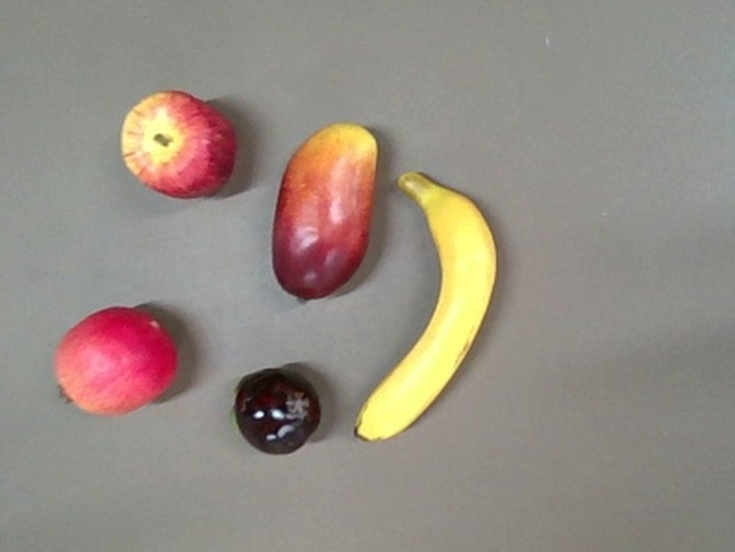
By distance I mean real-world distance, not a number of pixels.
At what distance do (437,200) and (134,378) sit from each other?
9.52 inches

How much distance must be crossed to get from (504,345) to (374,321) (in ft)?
0.32

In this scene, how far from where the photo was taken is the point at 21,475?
58.8cm

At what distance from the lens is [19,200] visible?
57.7 cm

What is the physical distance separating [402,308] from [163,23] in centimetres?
27.0

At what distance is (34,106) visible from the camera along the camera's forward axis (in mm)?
571

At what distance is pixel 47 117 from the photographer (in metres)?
0.57

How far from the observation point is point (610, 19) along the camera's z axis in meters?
0.49

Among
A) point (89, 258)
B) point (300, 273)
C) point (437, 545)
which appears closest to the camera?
point (300, 273)

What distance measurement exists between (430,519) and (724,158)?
0.33 meters

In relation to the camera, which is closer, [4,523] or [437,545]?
[437,545]

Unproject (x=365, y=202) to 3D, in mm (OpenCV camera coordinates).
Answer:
(0, -48, 491)

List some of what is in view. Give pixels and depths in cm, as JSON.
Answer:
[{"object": "banana", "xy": [439, 313], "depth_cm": 48.4}, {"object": "apple", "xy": [176, 143], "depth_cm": 48.8}]

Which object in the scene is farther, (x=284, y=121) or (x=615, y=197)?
(x=284, y=121)

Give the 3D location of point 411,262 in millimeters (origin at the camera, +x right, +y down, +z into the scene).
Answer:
(33, -9, 523)

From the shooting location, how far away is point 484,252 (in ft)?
1.57

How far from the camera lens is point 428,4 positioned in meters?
0.51

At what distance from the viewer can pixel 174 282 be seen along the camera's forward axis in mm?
557
